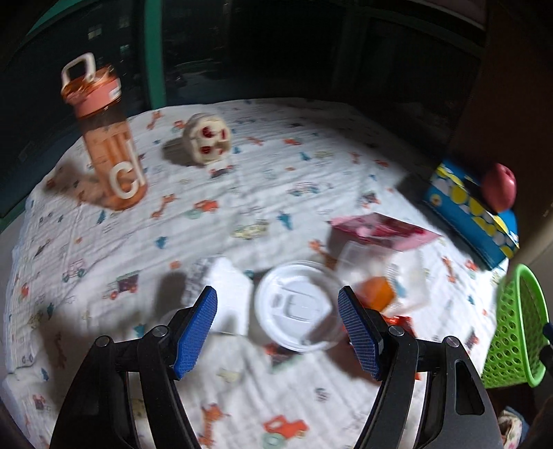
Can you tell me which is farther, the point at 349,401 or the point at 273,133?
the point at 273,133

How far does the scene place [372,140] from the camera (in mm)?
487

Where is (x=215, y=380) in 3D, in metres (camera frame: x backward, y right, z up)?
(-0.156, -0.055, -0.134)

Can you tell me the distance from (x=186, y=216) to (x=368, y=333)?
0.854ft

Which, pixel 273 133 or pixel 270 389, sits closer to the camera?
pixel 270 389

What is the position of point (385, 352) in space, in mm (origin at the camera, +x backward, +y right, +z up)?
(-66, 43, -46)

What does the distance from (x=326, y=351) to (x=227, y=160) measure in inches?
13.11

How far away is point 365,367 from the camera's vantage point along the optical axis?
2.78 inches

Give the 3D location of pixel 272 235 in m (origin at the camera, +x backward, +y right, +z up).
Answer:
(-0.265, -0.005, 0.000)

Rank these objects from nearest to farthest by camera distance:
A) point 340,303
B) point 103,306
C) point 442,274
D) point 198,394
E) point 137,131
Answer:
point 340,303, point 198,394, point 103,306, point 442,274, point 137,131

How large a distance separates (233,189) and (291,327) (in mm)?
211

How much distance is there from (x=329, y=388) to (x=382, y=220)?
214mm

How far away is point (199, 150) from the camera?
311 millimetres

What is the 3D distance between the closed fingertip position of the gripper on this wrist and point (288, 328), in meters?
0.087

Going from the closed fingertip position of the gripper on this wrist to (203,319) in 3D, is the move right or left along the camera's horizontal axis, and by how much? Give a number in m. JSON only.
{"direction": "left", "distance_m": 0.036}

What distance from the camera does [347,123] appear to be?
534 mm

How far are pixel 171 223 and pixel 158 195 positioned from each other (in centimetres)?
7.0

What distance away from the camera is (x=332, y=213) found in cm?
30.0

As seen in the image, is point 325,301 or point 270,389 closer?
point 270,389

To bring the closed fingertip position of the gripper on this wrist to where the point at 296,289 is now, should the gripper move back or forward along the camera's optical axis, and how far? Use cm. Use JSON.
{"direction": "forward", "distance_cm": 8.9}

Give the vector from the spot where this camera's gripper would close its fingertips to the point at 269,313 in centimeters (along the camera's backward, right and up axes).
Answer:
(-6.9, -0.7, -4.3)

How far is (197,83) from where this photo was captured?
1.323 ft

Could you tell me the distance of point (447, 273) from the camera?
0.813ft

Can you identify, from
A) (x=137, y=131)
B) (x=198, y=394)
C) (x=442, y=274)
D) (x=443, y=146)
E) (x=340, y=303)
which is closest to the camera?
(x=340, y=303)

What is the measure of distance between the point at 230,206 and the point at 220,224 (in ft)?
0.109

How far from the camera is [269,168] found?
35.2cm

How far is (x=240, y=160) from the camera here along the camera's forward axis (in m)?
0.360
